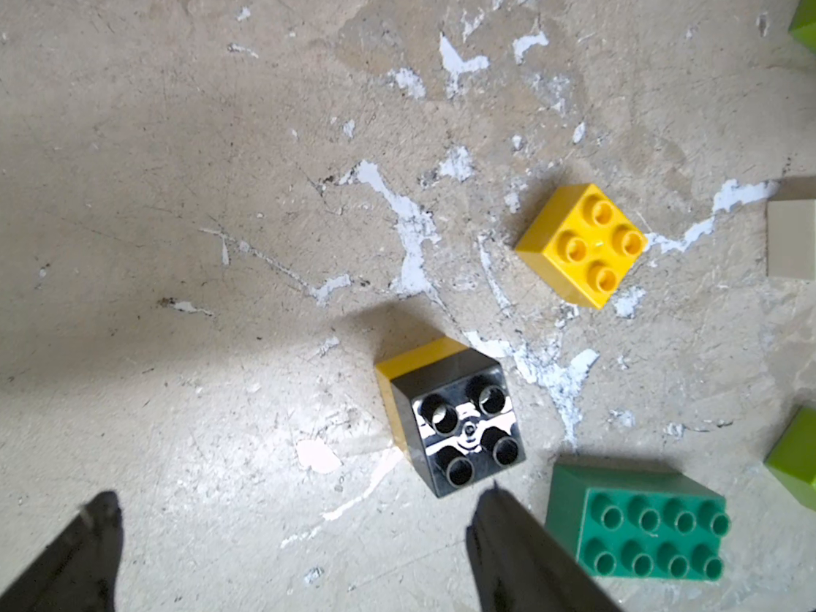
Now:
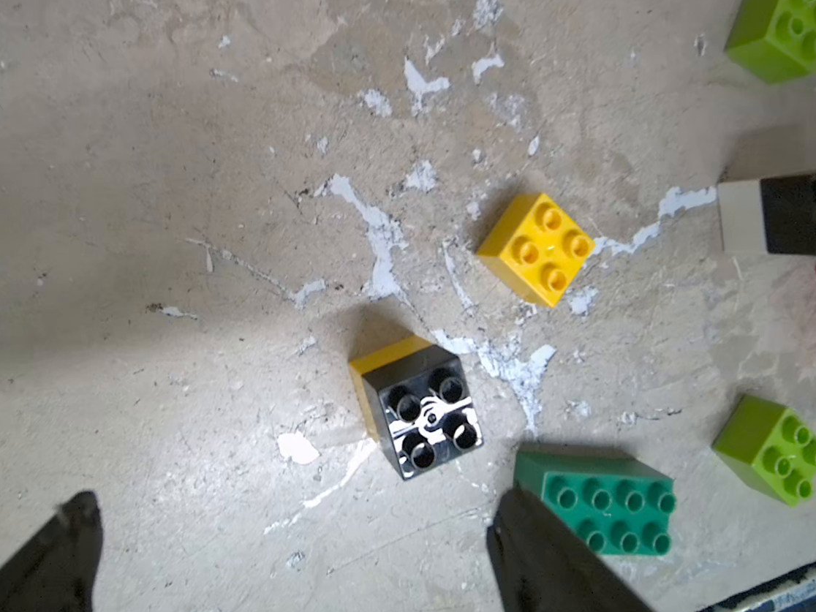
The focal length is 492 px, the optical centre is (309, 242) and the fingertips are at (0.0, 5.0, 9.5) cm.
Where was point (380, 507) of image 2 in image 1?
[406, 521]
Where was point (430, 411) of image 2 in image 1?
[467, 422]
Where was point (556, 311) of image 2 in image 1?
[600, 312]
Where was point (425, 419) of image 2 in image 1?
[462, 431]
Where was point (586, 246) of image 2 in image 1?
[638, 243]
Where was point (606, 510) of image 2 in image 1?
[653, 531]
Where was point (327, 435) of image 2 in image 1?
[350, 443]
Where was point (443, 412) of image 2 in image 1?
[482, 423]
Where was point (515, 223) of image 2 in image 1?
[559, 216]
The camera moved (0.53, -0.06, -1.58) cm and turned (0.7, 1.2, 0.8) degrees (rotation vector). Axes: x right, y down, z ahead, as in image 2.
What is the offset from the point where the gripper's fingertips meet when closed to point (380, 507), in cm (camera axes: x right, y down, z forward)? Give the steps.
Same point in image 1: (406, 521)
Lens distortion: small
Corrected for the turn = (406, 521) rotated by (-0.7, -1.2, -0.8) degrees = (400, 527)
Disparity in x = 400 - 380 = 20 px
Pixels from centre = 400 - 309 = 91 px
Depth = (focal length × move right - pixels from centre × move ahead) / disparity = (492 × 0.53 - 91 × (-1.58)) / 20 = (260.76 - (-143.78)) / 20 = 404.54 / 20 = 20.2 cm
Right of the camera ≈ 2.9 cm
Down from the camera ≈ 10.2 cm
Offset = (right, down, depth) - fingertips = (2.9, 10.2, 20.2) - (0.0, 5.0, 9.5) = (2.9, 5.2, 10.7) cm
Between the fingers? no
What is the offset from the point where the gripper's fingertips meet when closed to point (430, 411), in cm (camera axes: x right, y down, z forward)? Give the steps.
Same point in image 1: (467, 422)
Lens distortion: small
Corrected for the turn = (467, 422) rotated by (-0.7, -1.2, -0.8) degrees = (459, 425)
Disparity in x = 459 - 430 = 29 px
Pixels from centre = 459 - 309 = 150 px
Depth = (focal length × move right - pixels from centre × move ahead) / disparity = (492 × 0.53 - 150 × (-1.58)) / 29 = (260.76 - (-237)) / 29 = 497.76 / 29 = 17.2 cm
Right of the camera ≈ 4.2 cm
Down from the camera ≈ 5.5 cm
Offset = (right, down, depth) - fingertips = (4.2, 5.5, 17.2) - (0.0, 5.0, 9.5) = (4.2, 0.5, 7.7) cm
Between the fingers? no
